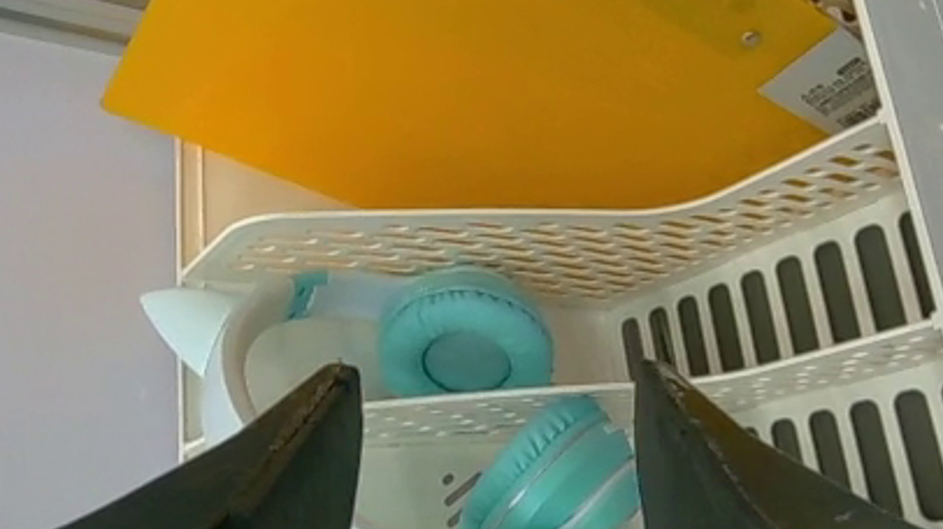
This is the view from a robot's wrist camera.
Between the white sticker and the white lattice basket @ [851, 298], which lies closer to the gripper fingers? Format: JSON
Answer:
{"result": "white sticker"}
